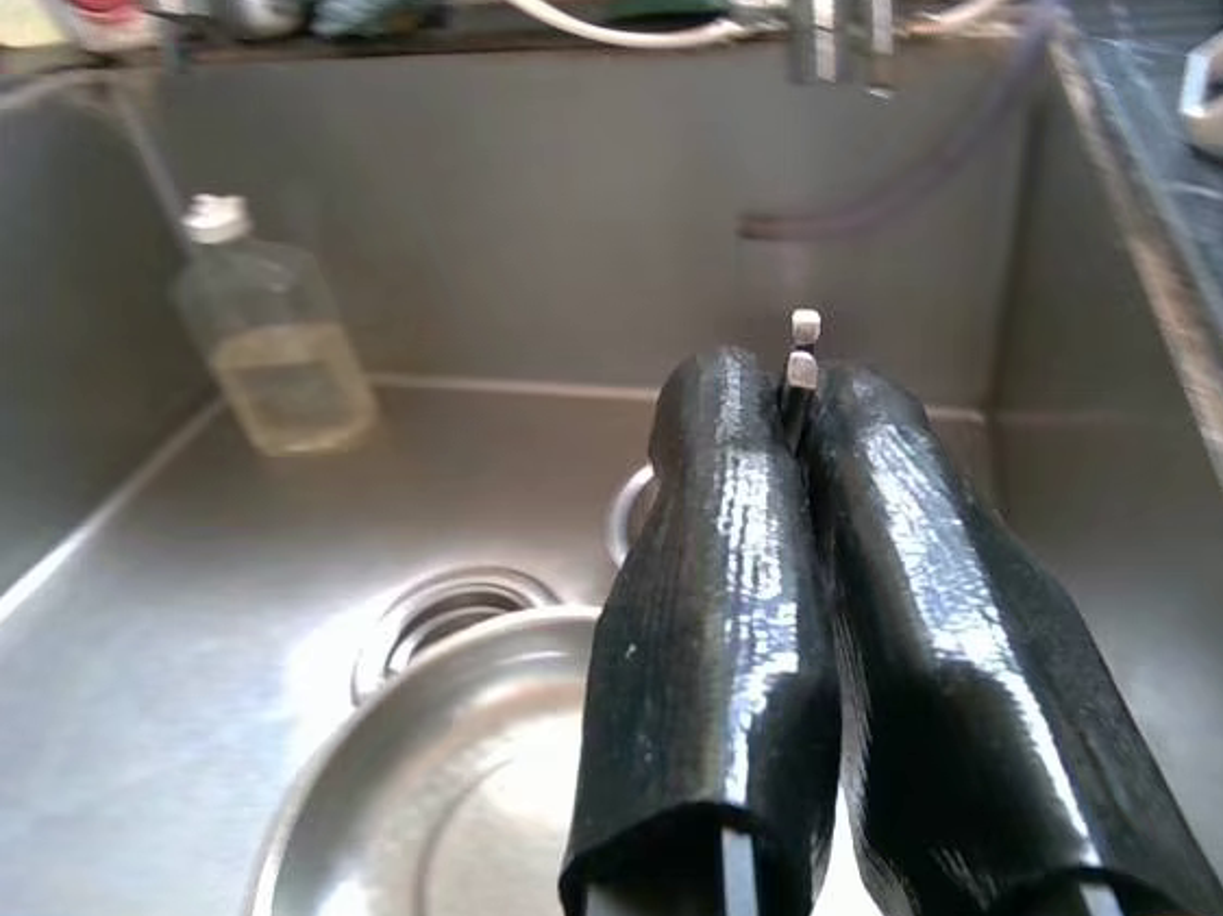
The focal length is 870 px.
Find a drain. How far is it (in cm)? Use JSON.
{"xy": [451, 601], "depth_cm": 45.5}
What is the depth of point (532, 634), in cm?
38.5
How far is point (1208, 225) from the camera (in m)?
0.213
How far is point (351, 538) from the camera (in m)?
0.497
